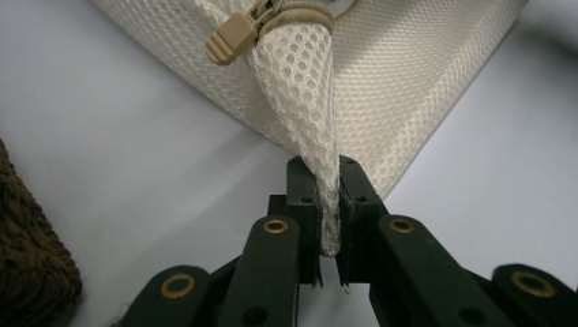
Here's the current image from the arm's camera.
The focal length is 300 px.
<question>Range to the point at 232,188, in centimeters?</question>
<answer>11.2 centimeters.</answer>
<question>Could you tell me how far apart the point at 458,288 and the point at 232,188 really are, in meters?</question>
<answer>0.081 meters.</answer>
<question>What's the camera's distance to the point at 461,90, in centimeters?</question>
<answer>16.0 centimeters.</answer>
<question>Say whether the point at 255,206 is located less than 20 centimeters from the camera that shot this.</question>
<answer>Yep.</answer>
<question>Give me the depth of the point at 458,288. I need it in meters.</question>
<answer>0.050 meters.</answer>
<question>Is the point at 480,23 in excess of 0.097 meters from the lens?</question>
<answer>Yep.</answer>
